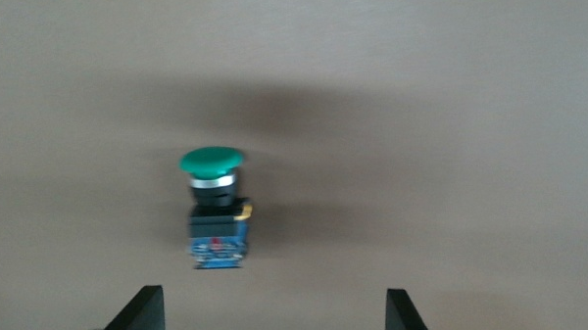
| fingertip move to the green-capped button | left: 4.9 cm, then up: 4.9 cm, then forward: 7.8 cm |
